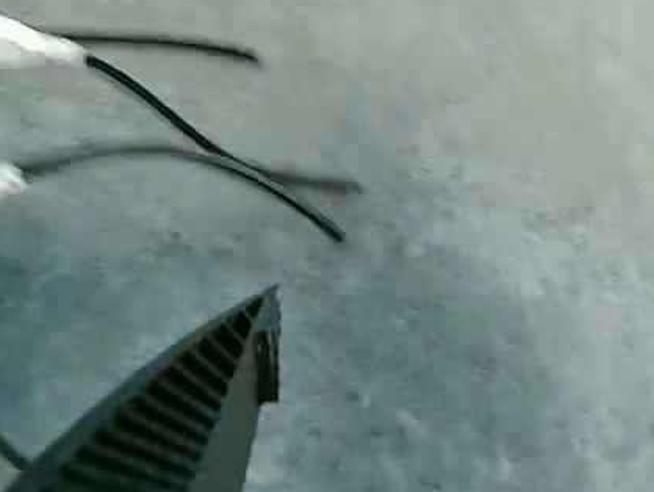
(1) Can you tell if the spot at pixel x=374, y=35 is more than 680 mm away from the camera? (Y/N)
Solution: N
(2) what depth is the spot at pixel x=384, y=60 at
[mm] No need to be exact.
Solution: 419
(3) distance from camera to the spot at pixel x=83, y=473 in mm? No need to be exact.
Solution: 87
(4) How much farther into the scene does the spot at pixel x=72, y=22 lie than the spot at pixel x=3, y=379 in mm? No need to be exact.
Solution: 78
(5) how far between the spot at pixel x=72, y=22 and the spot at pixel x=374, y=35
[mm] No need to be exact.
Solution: 189
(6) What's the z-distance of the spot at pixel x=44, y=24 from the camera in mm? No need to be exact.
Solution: 434
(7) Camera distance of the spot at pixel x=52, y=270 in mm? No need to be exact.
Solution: 386
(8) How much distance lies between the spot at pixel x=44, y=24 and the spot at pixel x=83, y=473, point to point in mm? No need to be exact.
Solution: 412
